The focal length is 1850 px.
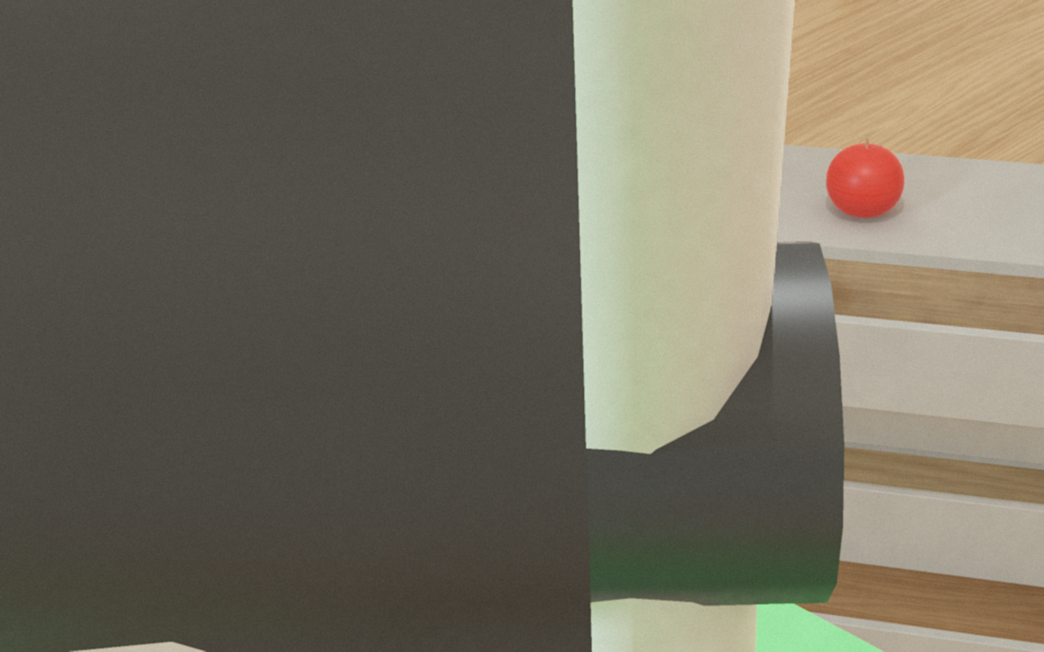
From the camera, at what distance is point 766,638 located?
63.9 cm

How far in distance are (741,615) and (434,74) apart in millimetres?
293

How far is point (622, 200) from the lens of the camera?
1.064ft

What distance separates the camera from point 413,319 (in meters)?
0.139

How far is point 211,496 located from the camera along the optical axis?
0.468ft

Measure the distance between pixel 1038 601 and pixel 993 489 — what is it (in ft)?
0.404

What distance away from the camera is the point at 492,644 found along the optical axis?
0.492 ft

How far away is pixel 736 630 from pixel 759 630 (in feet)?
0.758

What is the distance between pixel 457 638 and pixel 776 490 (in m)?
0.232

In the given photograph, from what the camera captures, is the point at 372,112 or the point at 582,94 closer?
the point at 372,112

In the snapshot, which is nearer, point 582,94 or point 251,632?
point 251,632

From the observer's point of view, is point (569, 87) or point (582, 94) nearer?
point (569, 87)

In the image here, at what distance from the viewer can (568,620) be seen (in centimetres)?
14.8

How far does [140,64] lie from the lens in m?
0.146

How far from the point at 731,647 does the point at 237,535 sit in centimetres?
28.9

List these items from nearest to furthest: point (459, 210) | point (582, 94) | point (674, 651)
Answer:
point (459, 210) → point (582, 94) → point (674, 651)

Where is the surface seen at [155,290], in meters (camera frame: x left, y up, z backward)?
(0.028, 0.003, -0.140)

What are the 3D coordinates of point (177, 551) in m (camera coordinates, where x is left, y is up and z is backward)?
(0.027, -0.018, -0.144)

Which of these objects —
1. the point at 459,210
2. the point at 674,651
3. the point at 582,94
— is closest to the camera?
the point at 459,210

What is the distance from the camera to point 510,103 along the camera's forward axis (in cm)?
14.2

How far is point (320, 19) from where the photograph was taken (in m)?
0.148

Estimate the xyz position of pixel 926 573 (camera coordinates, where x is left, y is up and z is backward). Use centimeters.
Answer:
(-42.1, -25.7, -192.1)
